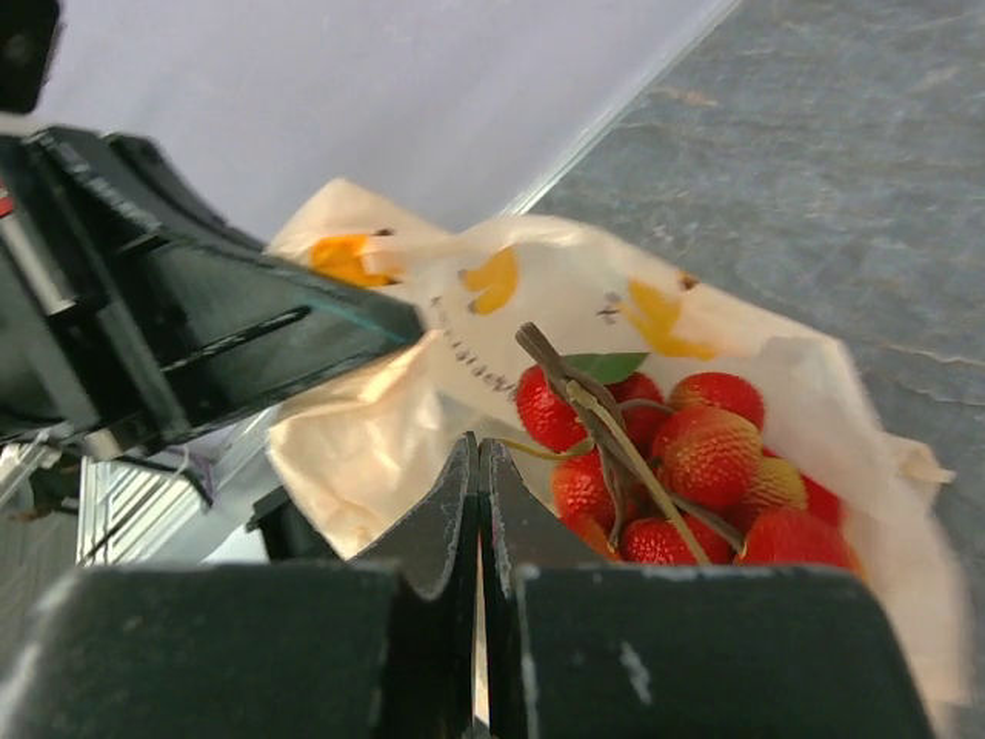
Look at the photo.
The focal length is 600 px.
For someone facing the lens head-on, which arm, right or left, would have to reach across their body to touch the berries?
Right.
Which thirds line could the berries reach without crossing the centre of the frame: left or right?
Right.
